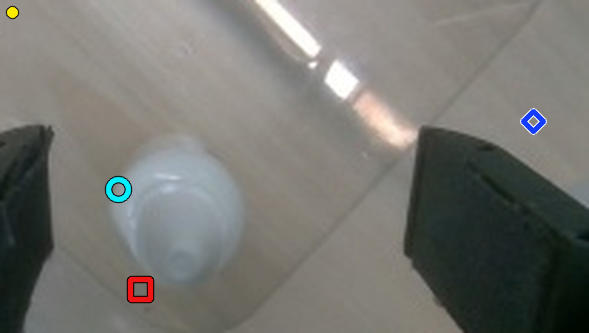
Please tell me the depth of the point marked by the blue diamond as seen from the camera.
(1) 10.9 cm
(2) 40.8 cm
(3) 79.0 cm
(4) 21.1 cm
(4)
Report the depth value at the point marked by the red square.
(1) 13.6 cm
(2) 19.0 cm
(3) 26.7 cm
(2)
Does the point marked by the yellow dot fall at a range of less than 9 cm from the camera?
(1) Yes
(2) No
(2)
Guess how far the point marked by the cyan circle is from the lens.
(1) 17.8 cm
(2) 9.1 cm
(1)
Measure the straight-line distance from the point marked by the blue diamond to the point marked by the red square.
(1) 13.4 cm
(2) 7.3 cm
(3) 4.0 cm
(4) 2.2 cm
(1)
